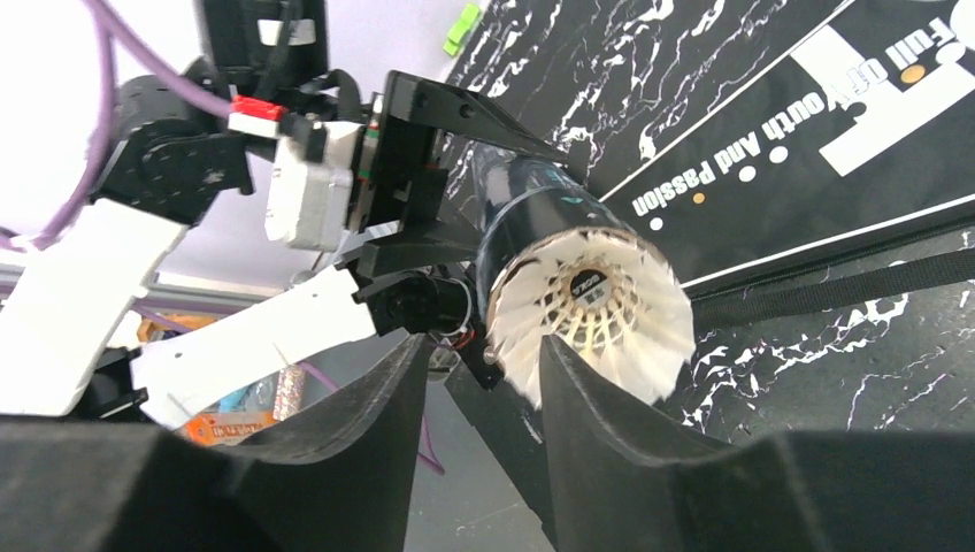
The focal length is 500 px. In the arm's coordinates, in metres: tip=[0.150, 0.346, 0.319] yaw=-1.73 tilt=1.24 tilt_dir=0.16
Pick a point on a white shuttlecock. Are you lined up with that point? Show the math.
White shuttlecock: pixel (590, 290)
Going straight down, the gripper lands at: (757, 385)
Gap right in the image ≈ 0.006 m (as if seen from straight overhead; perspective puts the point's pixel left of the landing spot)
Gap up in the image ≈ 0.026 m
Image right, in the arm's axes = (cos(yaw), sin(yaw)) = (cos(-1.73), sin(-1.73)) = (-0.159, -0.987)
Image up, in the arm's axes = (-sin(yaw), cos(yaw)) = (0.987, -0.159)
Move = gap right × image right + gap up × image up = 0.006 × (-0.159, -0.987) + 0.026 × (0.987, -0.159) = (0.025, -0.010) m
Target = tip + move = (0.150, 0.346) + (0.025, -0.010) = (0.175, 0.336) m
Distance to move = √(0.025² + (-0.010)²) = 0.027 m
Lined up (within 0.02 m)? 0.027 ≥ 0.02, so no
